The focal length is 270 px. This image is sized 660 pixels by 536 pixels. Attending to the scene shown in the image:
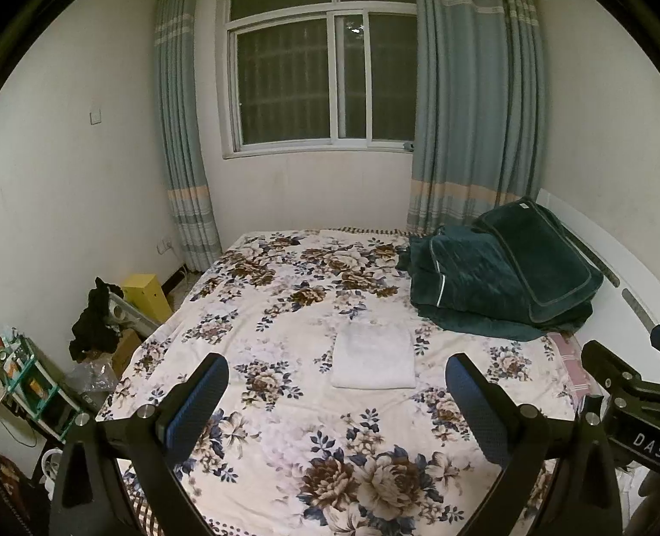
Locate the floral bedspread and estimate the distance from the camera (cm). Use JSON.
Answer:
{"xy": [291, 416], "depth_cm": 63.3}

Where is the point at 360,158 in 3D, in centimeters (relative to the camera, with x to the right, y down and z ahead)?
(19.2, -70.0, 157.2)

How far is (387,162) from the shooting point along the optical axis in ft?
5.06

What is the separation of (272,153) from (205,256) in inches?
40.21

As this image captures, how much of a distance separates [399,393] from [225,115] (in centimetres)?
201.8

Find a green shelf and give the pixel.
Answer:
(23, 386)

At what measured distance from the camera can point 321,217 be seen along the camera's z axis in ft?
6.00

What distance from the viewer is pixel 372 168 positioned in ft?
5.20

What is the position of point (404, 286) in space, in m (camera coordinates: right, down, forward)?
(0.318, 0.079, 1.094)

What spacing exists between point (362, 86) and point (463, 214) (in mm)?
1054

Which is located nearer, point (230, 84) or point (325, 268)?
point (325, 268)

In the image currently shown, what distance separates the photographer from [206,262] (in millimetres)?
2087

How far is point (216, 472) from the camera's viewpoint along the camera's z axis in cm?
46.5

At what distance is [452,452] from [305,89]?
2.05 m

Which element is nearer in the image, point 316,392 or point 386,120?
point 316,392

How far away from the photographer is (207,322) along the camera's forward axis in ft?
3.14

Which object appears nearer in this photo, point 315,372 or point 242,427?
point 242,427

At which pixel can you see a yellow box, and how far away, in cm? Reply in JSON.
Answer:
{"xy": [146, 295], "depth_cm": 145.3}

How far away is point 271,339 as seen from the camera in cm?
88.4

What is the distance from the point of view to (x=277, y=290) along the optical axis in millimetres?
1117

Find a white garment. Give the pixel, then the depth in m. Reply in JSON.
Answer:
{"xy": [374, 357], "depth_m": 0.783}
